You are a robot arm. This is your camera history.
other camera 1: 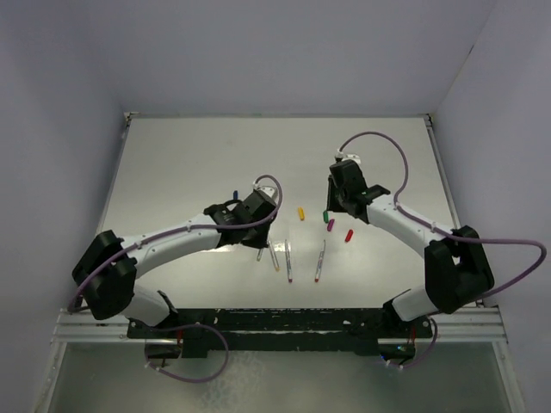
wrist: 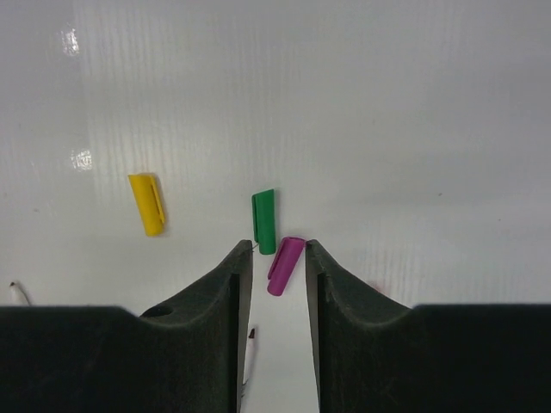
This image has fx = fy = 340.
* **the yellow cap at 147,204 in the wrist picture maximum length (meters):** 0.04
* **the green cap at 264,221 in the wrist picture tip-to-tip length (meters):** 0.04
